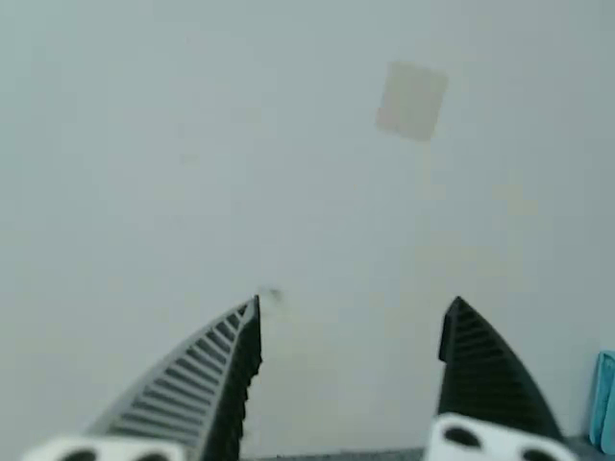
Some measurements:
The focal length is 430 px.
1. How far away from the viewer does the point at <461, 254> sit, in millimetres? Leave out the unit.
456
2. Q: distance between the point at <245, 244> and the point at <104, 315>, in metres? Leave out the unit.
0.149
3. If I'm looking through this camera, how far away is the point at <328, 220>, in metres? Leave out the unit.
0.417
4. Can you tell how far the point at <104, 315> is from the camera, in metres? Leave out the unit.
0.411
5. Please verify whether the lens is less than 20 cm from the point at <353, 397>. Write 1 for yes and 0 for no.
0
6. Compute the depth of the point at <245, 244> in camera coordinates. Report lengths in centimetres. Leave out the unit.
41.1
